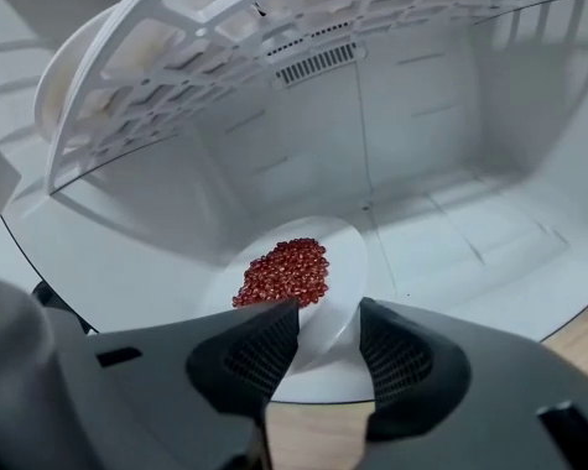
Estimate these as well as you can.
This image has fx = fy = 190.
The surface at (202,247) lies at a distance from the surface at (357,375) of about 19.6 centimetres.
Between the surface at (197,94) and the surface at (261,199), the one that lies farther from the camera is the surface at (261,199).
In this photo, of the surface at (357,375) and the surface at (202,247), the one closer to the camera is the surface at (357,375).
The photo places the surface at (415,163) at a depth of 18.2 centimetres.
